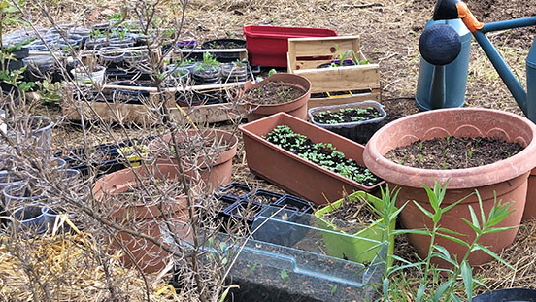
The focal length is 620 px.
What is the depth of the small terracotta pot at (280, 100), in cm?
299.8
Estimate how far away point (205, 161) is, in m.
2.328
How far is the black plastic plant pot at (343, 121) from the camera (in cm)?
285.9
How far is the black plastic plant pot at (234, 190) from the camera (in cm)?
241.8
